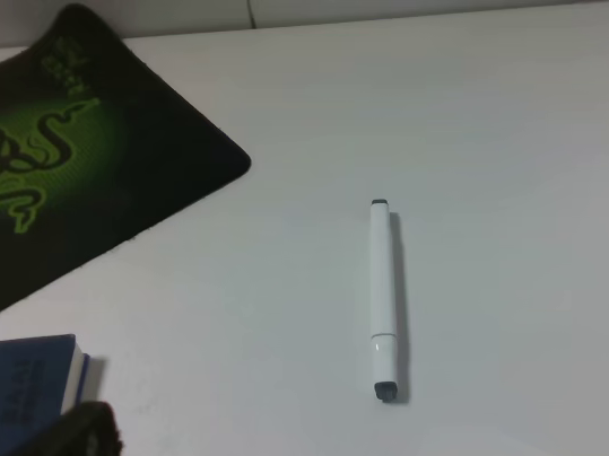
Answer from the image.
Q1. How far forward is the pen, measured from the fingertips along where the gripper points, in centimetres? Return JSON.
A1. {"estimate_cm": 29.6}

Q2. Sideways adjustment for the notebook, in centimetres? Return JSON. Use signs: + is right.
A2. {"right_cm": -18.3}

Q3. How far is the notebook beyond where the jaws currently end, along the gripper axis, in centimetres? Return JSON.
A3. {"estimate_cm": 25.5}

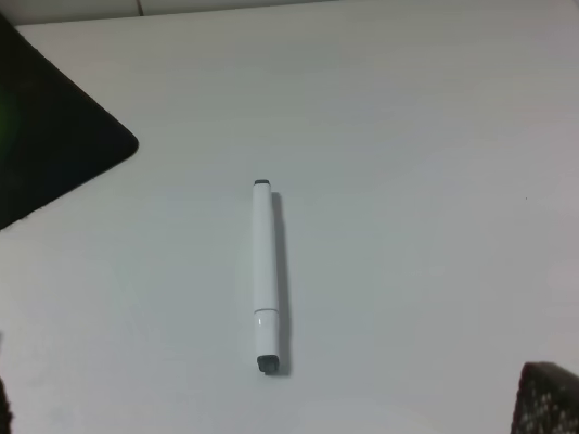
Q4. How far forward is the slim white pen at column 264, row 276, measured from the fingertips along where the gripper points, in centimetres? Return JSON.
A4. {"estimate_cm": 29.5}

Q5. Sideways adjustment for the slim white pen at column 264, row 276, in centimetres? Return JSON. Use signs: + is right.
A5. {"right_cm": 2.4}

